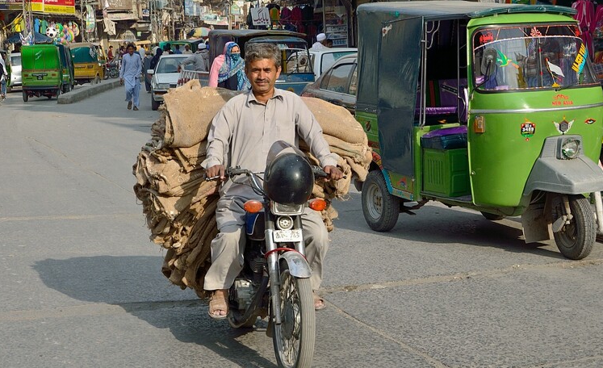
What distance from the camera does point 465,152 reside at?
790 cm

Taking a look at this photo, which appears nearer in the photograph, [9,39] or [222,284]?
[222,284]

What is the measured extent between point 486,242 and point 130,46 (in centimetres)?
2048

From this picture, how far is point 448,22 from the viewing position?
958 centimetres

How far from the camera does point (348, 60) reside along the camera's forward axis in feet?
37.2

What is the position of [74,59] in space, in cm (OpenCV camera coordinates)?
(-1289, -708, 4927)

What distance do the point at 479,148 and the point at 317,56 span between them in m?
11.9

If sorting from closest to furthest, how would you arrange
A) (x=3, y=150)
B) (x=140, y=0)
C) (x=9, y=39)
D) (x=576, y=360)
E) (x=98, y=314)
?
(x=576, y=360)
(x=98, y=314)
(x=3, y=150)
(x=9, y=39)
(x=140, y=0)

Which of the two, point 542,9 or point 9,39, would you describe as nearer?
point 542,9

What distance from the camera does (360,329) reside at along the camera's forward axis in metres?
5.40

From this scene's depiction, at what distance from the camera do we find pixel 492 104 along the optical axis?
743cm

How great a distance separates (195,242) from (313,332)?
4.35 ft

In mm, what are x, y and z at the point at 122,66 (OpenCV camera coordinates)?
(-5575, -3653, 26987)

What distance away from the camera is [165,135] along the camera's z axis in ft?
16.8

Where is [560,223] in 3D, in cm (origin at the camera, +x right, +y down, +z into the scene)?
(219, 33, 735)

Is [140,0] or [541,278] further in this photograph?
[140,0]

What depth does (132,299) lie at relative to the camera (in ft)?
20.4

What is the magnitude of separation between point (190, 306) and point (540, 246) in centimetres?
354

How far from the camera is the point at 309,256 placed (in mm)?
4843

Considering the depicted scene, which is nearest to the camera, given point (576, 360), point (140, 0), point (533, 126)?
point (576, 360)

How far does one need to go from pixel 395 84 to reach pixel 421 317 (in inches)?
132

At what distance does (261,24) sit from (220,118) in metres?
31.0

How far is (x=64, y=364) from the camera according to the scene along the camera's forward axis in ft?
15.4
